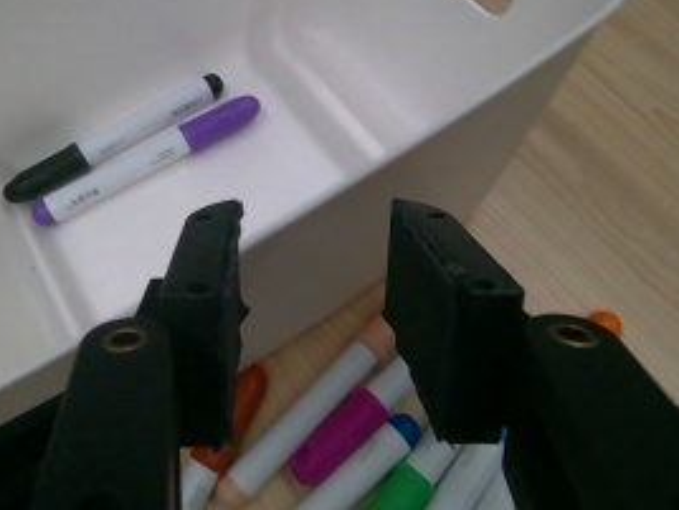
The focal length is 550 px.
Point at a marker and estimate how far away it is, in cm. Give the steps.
Position in the image: (72, 161)
Endpoints: (6, 198), (218, 80)
Size in pixels = √((218 - 6)² + (198 - 80)²) = 243 px
Real size ≈ 13.1 cm
Depth = focal length × real size / size in pixels = 550 × 13.1 / 243 = 29.7 cm
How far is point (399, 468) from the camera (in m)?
0.225
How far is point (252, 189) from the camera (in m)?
0.295
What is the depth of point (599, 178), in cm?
29.1
